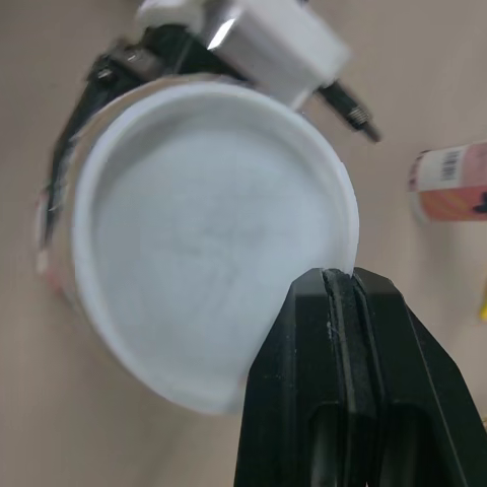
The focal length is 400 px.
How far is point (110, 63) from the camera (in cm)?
14.1
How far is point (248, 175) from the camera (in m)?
0.101
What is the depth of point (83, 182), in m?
0.073
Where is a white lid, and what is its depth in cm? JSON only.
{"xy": [213, 197], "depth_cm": 9.8}
